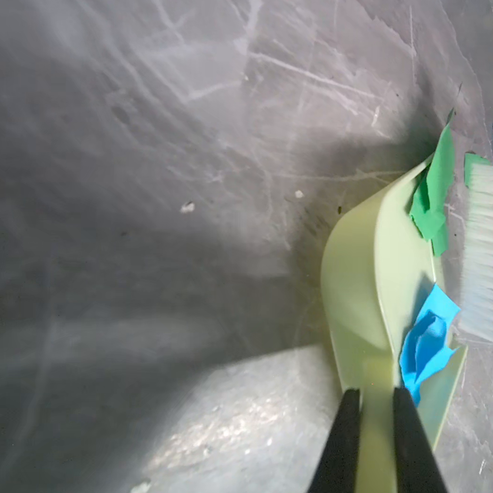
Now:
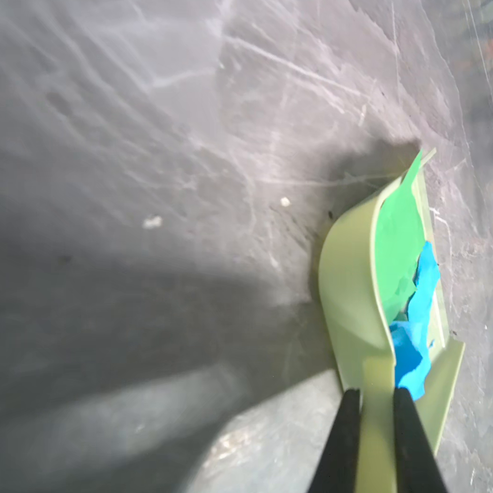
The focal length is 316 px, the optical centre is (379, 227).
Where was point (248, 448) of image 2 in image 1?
[260, 400]
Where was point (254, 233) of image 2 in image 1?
[271, 220]
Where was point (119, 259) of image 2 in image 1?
[162, 236]
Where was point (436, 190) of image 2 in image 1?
[451, 187]
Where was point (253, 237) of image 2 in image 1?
[269, 223]
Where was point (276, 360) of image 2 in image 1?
[287, 330]
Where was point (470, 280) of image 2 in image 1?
hidden
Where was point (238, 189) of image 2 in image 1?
[258, 182]
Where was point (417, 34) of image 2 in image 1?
[436, 35]
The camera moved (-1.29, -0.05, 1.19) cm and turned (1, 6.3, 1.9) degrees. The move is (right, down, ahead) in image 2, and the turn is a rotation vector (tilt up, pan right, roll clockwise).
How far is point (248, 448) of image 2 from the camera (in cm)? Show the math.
In image 1: (260, 400)
Lens distortion: small, but non-square pixels can throw off triangulation
Depth ≈ 9.4 cm
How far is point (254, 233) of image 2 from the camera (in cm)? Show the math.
In image 1: (271, 220)
Lens distortion: small
Without the rotation = (271, 220) rotated by (-1, -6.3, -1.9) degrees = (230, 230)
Parallax in x = 230 - 254 = -24 px
Pixels from centre = 230 - 379 = -149 px
Depth = (focal length × move right - pixels from centre × move ahead) / parallax = (316 × (-1.29) - (-149) × 1.19) / (-24) = (-407.64 - (-177.31)) / (-24) = -230.33 / (-24) = 9.6 cm
